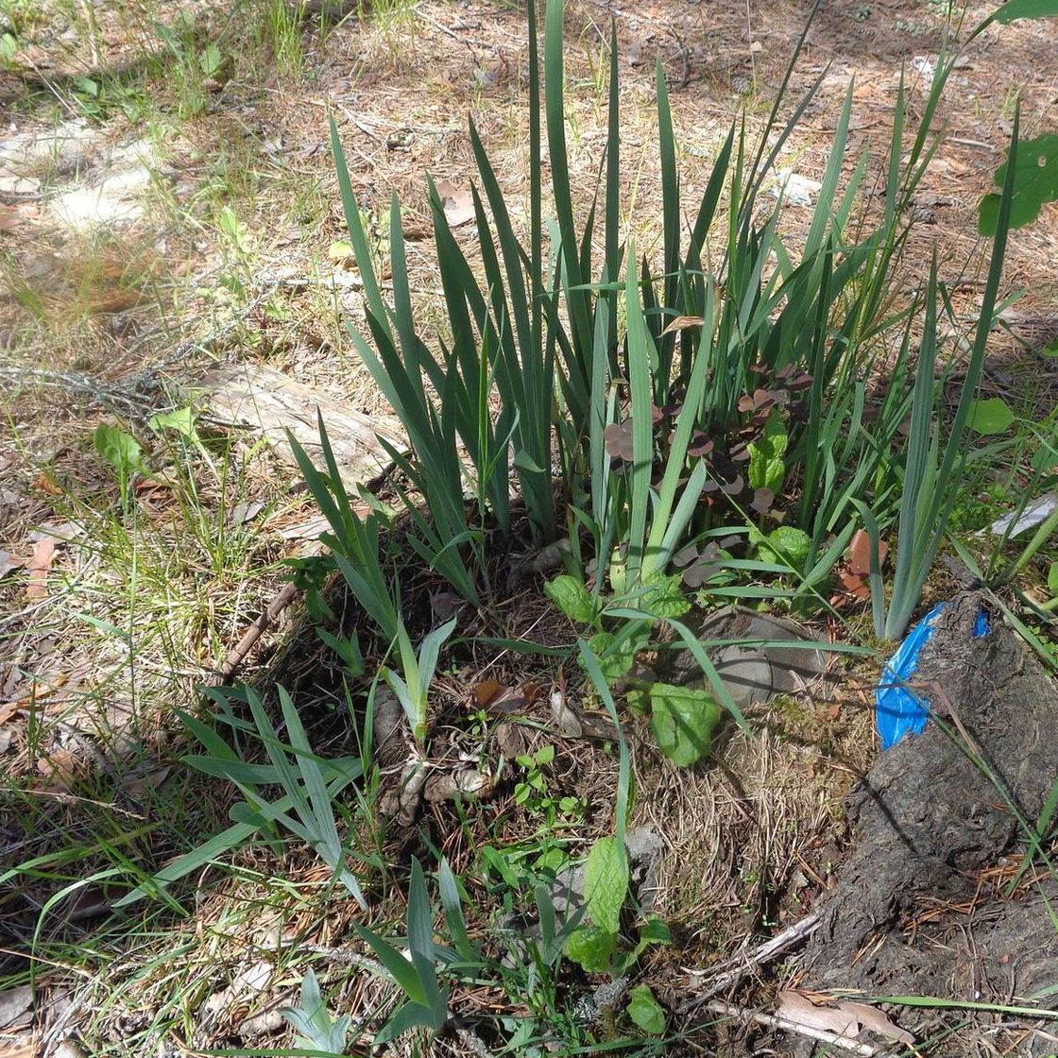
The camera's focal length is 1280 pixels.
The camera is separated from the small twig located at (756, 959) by 0.714 m.
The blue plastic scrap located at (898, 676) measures 0.033 m across.
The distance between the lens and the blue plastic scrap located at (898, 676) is 0.758 m.
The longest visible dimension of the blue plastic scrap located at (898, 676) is 0.092 m.
